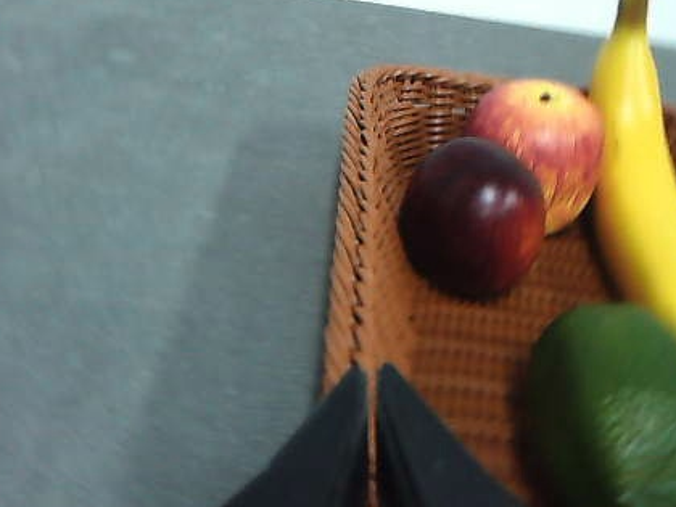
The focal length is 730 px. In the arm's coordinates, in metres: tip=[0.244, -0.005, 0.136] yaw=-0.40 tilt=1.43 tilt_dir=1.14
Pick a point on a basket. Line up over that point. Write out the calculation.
Basket: at (353, 243)
Where the gripper would land: below the picture
Offset right in the picture: about 0.002 m
Offset up in the picture: about 0.129 m
Picture right, in the arm's axes = (cos(yaw), sin(yaw)) = (cos(-0.40), sin(-0.40)) = (0.921, -0.389)
Picture up, in the arm's axes = (-sin(yaw), cos(yaw)) = (0.389, 0.921)
Move = offset right * picture right + offset up * picture up = 0.002 * (0.921, -0.389) + 0.129 * (0.389, 0.921) = (0.052, 0.118) m
Target = tip + move = (0.244, -0.005) + (0.052, 0.118) = (0.296, 0.113) m
Distance to move = sqrt(0.052^2 + 0.118^2) = 0.129 m
Lined up already (within 0.02 m)? 0.129 >= 0.02, so no
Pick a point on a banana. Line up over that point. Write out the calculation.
Banana: at (657, 195)
Where the gripper would land: below the picture
Offset right in the picture: about 0.142 m
Offset up in the picture: about 0.206 m
Picture right, in the arm's axes = (cos(yaw), sin(yaw)) = (cos(-0.40), sin(-0.40)) = (0.921, -0.389)
Picture up, in the arm's axes = (-sin(yaw), cos(yaw)) = (0.389, 0.921)
Move = offset right * picture right + offset up * picture up = 0.142 * (0.921, -0.389) + 0.206 * (0.389, 0.921) = (0.211, 0.134) m
Target = tip + move = (0.244, -0.005) + (0.211, 0.134) = (0.455, 0.129) m
Distance to move = sqrt(0.211^2 + 0.134^2) = 0.250 m
Lined up already (within 0.02 m)? 0.250 >= 0.02, so no
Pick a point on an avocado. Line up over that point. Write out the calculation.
Avocado: at (620, 417)
Where the gripper would land: below the picture
Offset right in the picture: about 0.084 m
Offset up in the picture: about 0.067 m
Picture right, in the arm's axes = (cos(yaw), sin(yaw)) = (cos(-0.40), sin(-0.40)) = (0.921, -0.389)
Picture up, in the arm's axes = (-sin(yaw), cos(yaw)) = (0.389, 0.921)
Move = offset right * picture right + offset up * picture up = 0.084 * (0.921, -0.389) + 0.067 * (0.389, 0.921) = (0.103, 0.029) m
Target = tip + move = (0.244, -0.005) + (0.103, 0.029) = (0.347, 0.024) m
Distance to move = sqrt(0.103^2 + 0.029^2) = 0.107 m
Lined up already (within 0.02 m)? 0.107 >= 0.02, so no
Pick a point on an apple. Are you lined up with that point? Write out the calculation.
Apple: at (541, 144)
Where the gripper would land: below the picture
Offset right in the picture: about 0.085 m
Offset up in the picture: about 0.216 m
Picture right, in the arm's axes = (cos(yaw), sin(yaw)) = (cos(-0.40), sin(-0.40)) = (0.921, -0.389)
Picture up, in the arm's axes = (-sin(yaw), cos(yaw)) = (0.389, 0.921)
Move = offset right * picture right + offset up * picture up = 0.085 * (0.921, -0.389) + 0.216 * (0.389, 0.921) = (0.162, 0.166) m
Target = tip + move = (0.244, -0.005) + (0.162, 0.166) = (0.406, 0.161) m
Distance to move = sqrt(0.162^2 + 0.166^2) = 0.232 m
Lined up (within 0.02 m)? 0.232 >= 0.02, so no
